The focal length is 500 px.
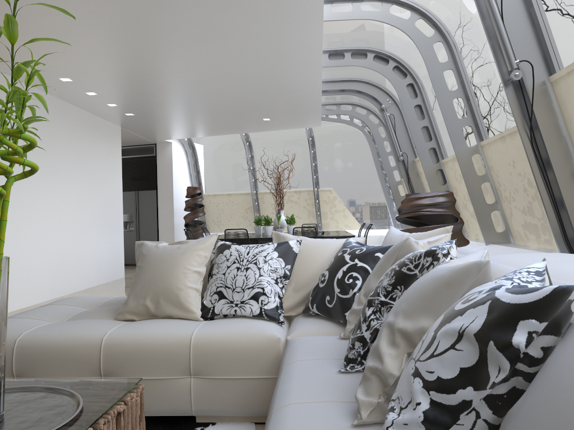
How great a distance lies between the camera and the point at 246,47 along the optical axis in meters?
5.37

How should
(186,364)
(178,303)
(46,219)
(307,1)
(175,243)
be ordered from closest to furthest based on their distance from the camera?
1. (186,364)
2. (178,303)
3. (175,243)
4. (307,1)
5. (46,219)

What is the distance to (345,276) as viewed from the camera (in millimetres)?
2594

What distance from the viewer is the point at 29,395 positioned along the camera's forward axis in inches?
71.0

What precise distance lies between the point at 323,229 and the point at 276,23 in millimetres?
7652

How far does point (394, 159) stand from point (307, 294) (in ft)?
23.2

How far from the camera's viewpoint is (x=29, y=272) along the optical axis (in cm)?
646

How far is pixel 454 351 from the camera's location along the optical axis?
932 mm

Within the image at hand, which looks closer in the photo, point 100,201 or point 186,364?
point 186,364

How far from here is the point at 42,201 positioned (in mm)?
6807

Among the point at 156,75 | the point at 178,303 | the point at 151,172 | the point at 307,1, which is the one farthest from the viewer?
the point at 151,172

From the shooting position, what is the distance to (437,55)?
17.8ft

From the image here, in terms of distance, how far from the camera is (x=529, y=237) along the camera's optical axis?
445 centimetres

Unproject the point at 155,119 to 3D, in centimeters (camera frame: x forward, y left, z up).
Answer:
(898, 238, 173)

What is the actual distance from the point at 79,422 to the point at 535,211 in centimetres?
383

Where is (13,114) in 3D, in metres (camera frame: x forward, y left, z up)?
(6.21, 3.41, 1.26)

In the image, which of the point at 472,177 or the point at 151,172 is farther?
the point at 151,172

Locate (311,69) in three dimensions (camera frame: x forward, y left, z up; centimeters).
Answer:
(623, -31, 182)

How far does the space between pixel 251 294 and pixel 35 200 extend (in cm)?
503

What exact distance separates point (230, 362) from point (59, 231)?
5.66 m

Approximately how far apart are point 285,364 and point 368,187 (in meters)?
9.75

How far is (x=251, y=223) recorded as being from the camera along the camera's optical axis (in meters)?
12.5

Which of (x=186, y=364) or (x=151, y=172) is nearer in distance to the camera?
(x=186, y=364)
